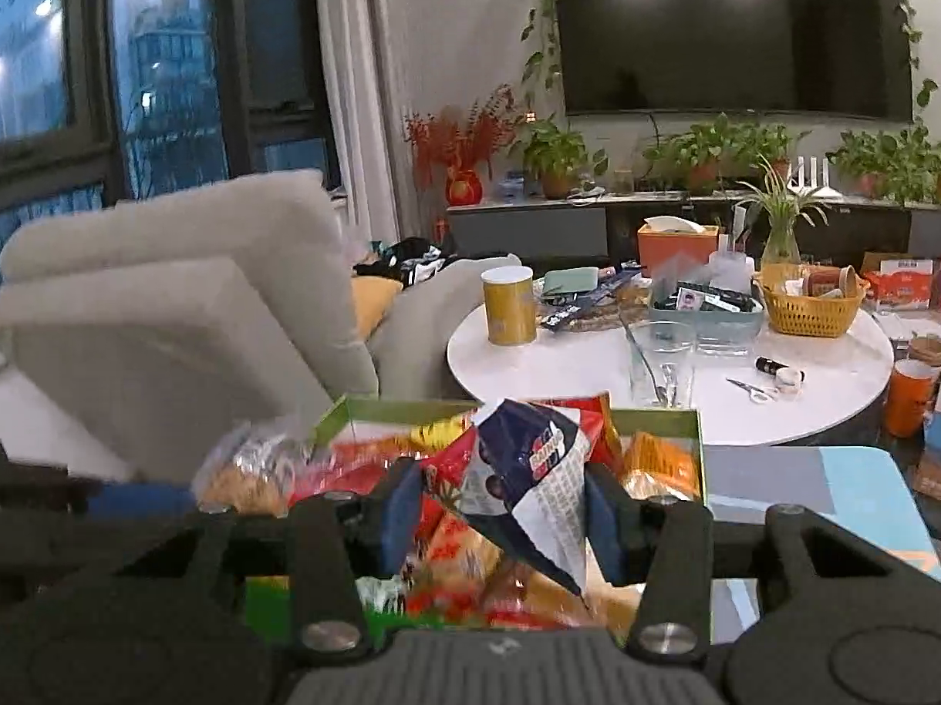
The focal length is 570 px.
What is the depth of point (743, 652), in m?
0.050
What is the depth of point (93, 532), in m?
0.106
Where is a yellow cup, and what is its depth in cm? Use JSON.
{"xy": [507, 286], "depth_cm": 91.1}
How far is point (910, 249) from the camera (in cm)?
195.0
